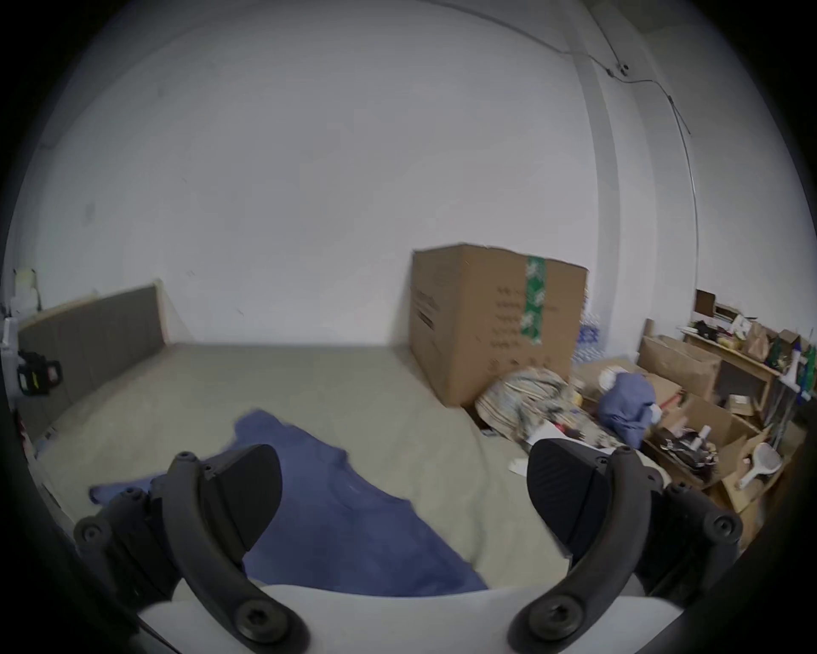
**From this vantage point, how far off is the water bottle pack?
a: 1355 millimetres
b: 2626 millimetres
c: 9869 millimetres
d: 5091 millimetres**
a

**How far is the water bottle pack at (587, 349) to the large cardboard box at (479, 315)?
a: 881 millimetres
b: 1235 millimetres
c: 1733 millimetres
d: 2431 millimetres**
b

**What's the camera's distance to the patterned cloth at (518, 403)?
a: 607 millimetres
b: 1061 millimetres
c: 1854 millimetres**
a

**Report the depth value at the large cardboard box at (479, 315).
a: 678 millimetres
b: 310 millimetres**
a

